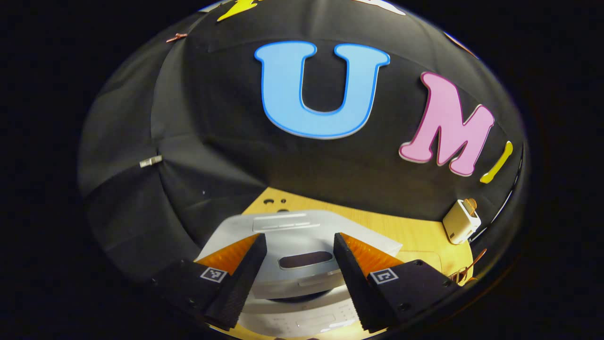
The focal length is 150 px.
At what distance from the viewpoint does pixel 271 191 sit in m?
0.69

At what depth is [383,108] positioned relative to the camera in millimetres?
297

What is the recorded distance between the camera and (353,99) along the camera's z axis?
305 mm

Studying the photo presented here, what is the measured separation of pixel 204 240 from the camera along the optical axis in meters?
0.63

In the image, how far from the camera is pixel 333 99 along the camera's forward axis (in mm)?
319

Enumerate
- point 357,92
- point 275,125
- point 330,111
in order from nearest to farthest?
point 357,92
point 330,111
point 275,125

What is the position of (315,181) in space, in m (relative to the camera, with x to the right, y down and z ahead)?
(0.048, 0.025, 0.524)

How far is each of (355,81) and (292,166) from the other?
0.35 m

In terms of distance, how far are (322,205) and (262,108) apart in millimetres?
473

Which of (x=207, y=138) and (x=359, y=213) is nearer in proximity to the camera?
(x=207, y=138)

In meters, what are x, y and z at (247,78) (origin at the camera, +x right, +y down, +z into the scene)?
(-0.152, -0.305, 0.321)

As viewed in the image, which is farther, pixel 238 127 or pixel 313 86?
pixel 238 127

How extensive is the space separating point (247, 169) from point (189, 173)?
27.3 centimetres

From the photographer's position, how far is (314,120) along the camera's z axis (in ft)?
1.20

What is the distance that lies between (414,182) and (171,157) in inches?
36.25

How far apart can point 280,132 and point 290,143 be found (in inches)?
1.91

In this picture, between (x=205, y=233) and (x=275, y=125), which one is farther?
(x=205, y=233)

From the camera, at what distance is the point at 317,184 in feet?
1.74

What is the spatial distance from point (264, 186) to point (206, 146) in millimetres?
323

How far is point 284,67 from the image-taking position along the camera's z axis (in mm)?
285

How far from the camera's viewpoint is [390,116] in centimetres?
30.3

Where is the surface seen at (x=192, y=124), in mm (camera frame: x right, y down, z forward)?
(-425, -223, 445)

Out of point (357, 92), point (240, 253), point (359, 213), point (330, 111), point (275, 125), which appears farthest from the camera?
point (359, 213)
